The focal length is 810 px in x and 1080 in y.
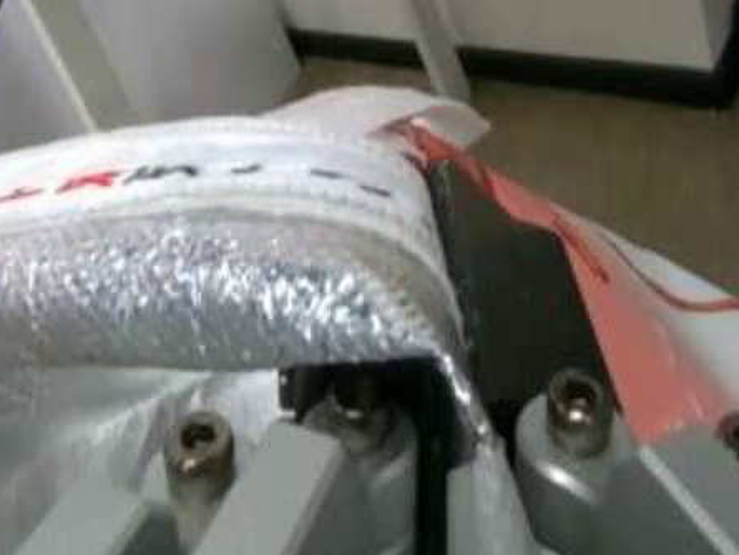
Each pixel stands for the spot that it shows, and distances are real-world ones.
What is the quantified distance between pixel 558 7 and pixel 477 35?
0.181m

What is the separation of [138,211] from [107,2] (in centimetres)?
137.9

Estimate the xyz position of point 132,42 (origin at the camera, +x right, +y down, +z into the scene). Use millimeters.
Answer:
(-429, -318, 1425)

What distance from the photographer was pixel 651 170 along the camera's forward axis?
1.123 metres

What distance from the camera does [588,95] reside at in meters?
1.256

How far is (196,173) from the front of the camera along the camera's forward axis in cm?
12.0

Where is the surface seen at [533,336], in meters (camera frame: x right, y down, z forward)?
(0.021, 0.006, 0.107)

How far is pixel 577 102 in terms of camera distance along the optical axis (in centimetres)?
126.2

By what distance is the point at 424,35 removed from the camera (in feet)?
4.238

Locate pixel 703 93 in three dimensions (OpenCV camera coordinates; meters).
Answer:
(0.467, -0.193, 1.124)

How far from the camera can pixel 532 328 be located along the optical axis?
0.108 m

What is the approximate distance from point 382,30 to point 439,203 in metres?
1.429

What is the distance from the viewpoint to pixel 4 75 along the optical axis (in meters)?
1.315

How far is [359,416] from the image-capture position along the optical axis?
0.099 metres

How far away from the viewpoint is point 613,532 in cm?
8.9
